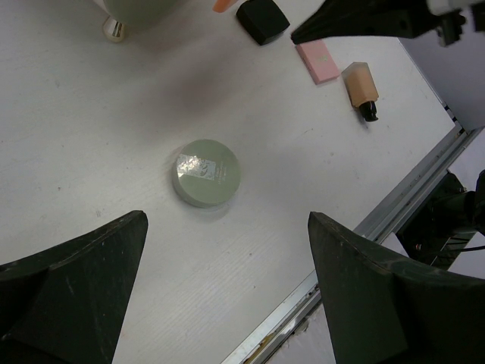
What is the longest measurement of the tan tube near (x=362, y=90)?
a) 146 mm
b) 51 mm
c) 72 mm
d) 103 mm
d
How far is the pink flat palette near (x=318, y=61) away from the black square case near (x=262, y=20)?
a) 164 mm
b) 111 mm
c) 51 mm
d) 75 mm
b
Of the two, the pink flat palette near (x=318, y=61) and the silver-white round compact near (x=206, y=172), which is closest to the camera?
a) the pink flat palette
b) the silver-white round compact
b
